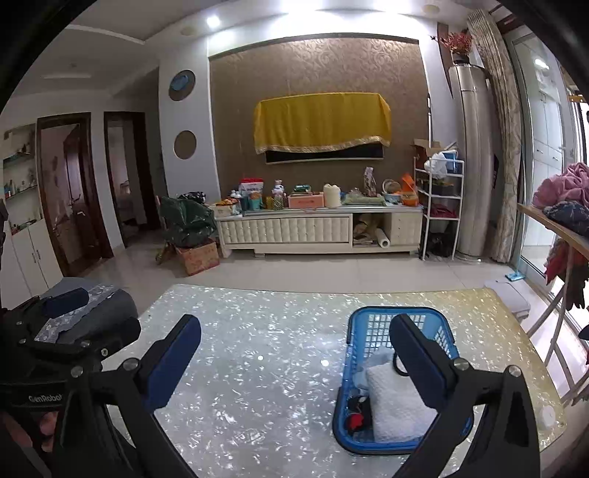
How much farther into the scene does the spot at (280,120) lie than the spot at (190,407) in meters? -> 1.36 metres
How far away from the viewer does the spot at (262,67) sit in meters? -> 1.56 metres
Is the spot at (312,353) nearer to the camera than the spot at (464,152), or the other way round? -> the spot at (312,353)
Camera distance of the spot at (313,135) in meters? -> 1.70 metres
